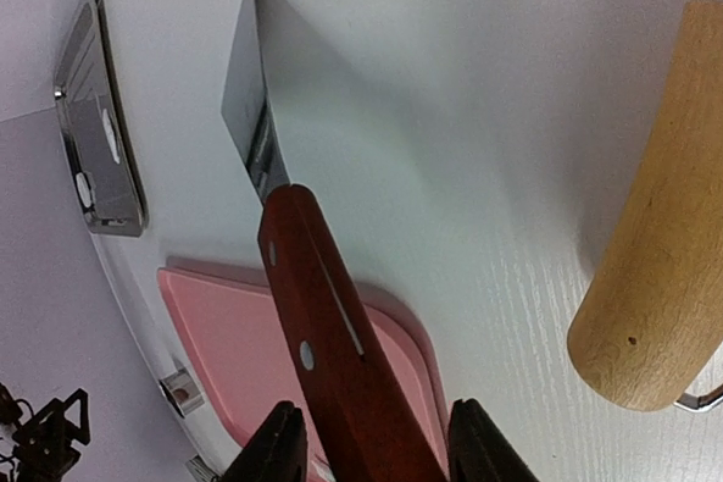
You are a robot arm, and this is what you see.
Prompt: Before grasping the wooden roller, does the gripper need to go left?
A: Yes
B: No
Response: B: No

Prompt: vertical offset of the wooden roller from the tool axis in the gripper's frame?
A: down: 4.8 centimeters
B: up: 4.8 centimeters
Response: B: up: 4.8 centimeters

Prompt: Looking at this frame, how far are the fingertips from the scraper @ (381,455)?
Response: 2.1 centimeters

